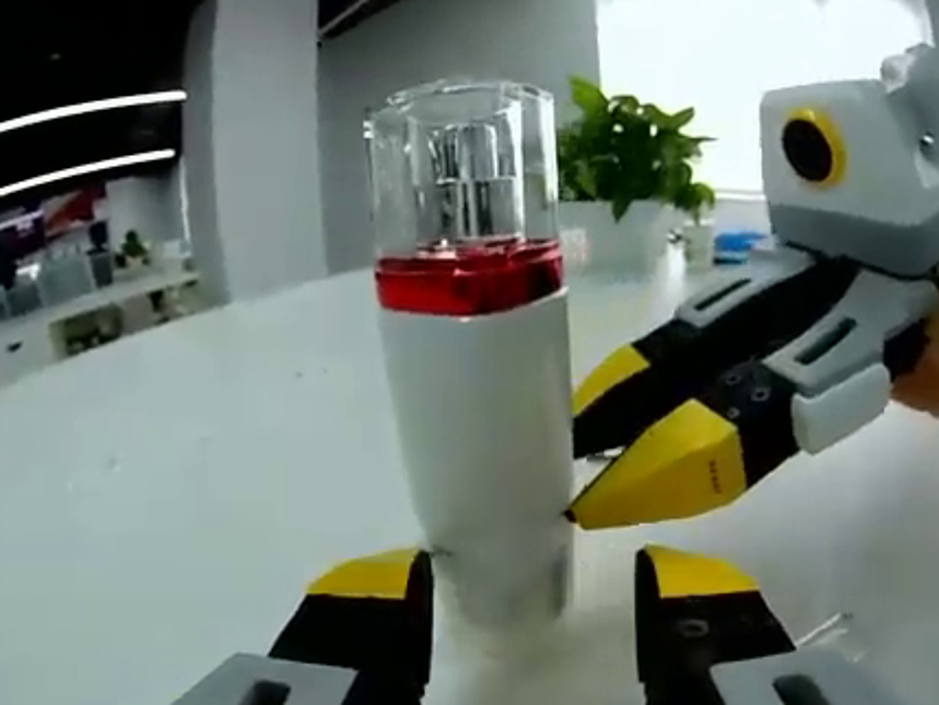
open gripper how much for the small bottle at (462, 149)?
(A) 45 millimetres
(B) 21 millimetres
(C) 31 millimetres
A
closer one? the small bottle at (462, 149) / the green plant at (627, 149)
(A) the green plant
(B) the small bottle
B
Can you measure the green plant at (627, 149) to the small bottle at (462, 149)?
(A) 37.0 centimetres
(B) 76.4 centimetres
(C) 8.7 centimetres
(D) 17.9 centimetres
B
